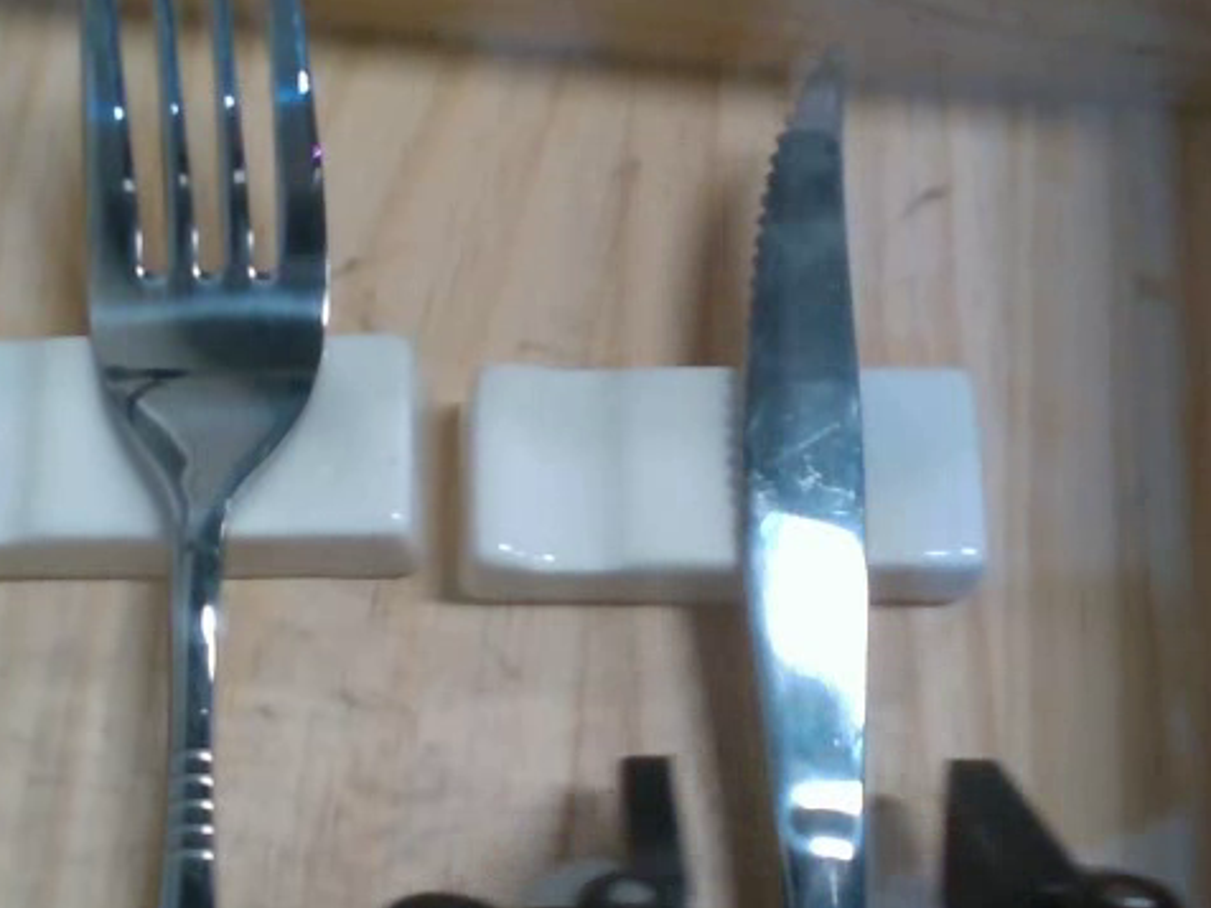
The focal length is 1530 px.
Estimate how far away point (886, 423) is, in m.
0.222
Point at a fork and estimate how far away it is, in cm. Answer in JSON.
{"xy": [204, 362], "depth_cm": 20.8}
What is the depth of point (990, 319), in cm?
24.5
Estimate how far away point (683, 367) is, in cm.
22.4
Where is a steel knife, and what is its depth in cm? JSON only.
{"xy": [807, 487], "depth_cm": 21.5}
